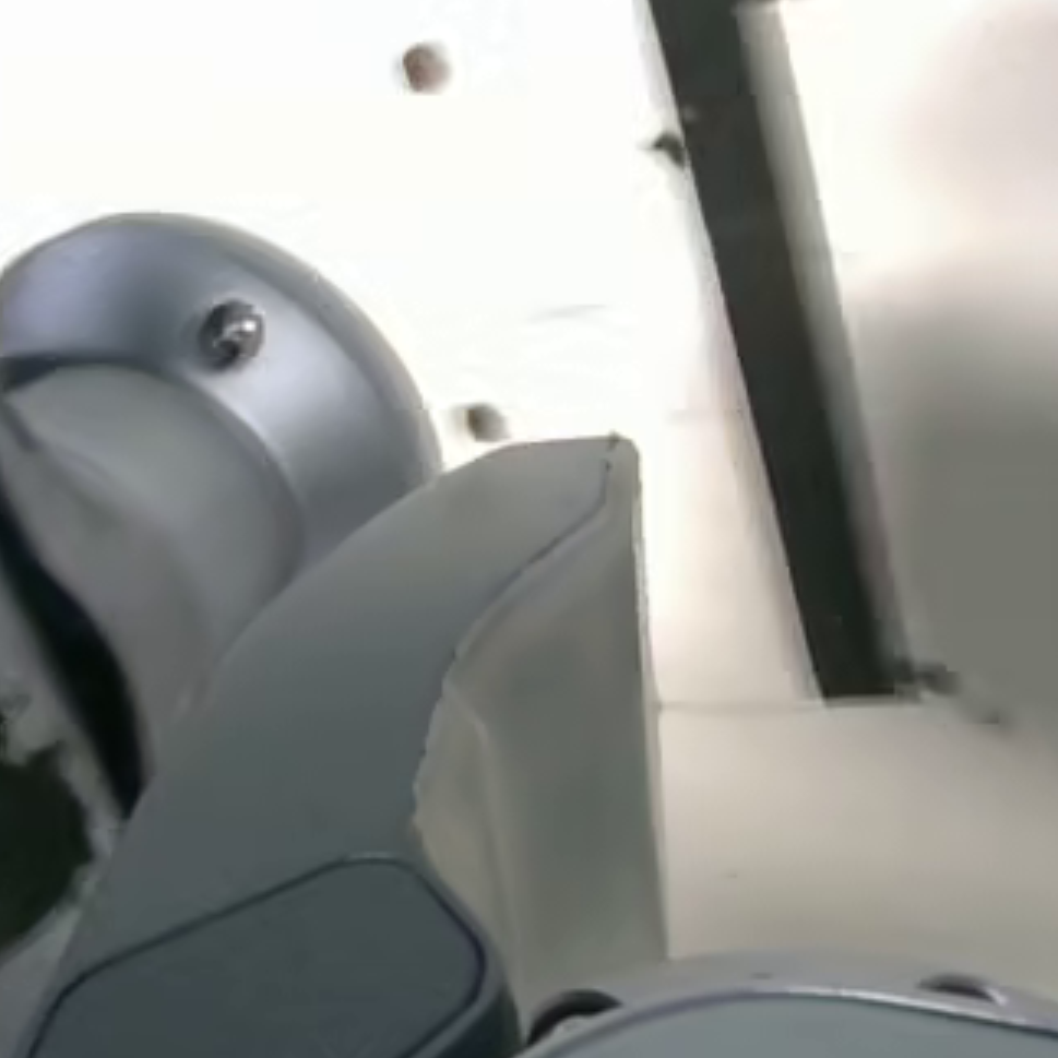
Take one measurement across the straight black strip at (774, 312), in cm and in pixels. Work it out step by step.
Physical size: about 1.9 cm
Opposite edges: (729, 324), (834, 298)
Apparent size = sqrt((834 - 729)^2 + (324 - 298)^2) = 108 px
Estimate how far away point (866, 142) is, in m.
0.204
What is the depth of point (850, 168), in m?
0.207
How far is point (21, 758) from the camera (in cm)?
18.7
